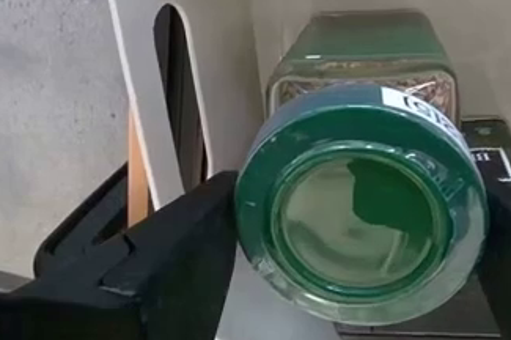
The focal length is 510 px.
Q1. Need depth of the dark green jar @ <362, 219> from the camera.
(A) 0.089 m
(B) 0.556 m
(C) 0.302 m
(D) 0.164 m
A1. A

